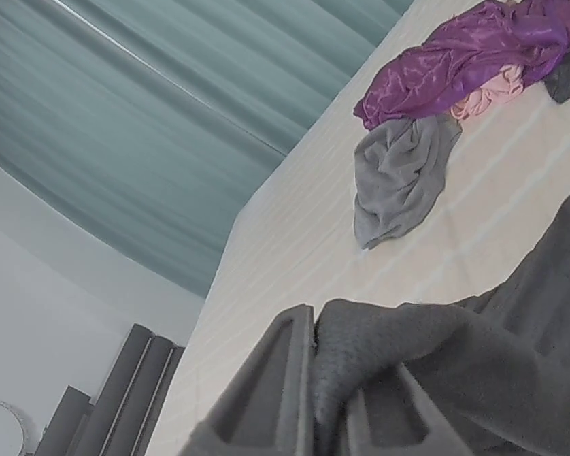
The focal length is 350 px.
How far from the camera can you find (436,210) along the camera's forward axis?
47.3 cm

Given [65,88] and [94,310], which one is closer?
[65,88]

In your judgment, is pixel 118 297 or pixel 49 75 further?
pixel 118 297

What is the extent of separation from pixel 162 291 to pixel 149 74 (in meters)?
1.778

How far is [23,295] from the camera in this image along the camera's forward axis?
242.3 cm

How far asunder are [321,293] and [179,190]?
1.838m

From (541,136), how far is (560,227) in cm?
16.0

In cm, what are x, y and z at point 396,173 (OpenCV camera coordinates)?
(15.8, -7.3, 47.8)

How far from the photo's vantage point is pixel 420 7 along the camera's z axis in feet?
3.115

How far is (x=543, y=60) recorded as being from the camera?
0.348m

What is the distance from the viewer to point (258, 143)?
1.950m

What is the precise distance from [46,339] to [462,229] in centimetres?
292.3

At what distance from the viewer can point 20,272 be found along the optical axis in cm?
247.4

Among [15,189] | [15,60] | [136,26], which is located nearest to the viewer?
[136,26]

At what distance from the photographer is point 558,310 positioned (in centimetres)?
21.7

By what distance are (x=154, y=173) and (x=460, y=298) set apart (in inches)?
85.75

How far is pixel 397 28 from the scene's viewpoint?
107.6 centimetres

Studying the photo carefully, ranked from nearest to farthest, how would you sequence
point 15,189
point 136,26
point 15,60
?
1. point 136,26
2. point 15,60
3. point 15,189

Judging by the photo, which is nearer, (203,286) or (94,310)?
(94,310)

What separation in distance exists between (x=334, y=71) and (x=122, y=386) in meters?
2.458

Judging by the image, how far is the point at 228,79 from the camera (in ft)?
5.603

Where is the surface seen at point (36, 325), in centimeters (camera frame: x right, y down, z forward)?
(-183.1, 81.5, 239.2)

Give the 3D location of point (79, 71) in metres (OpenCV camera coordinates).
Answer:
(-1.256, -0.862, 1.804)
